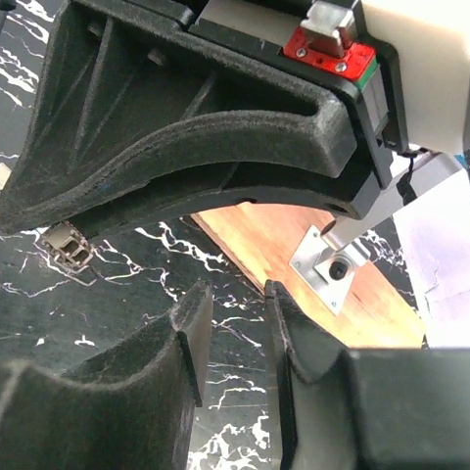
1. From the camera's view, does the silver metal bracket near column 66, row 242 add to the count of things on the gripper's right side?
No
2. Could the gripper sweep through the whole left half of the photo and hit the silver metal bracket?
Yes
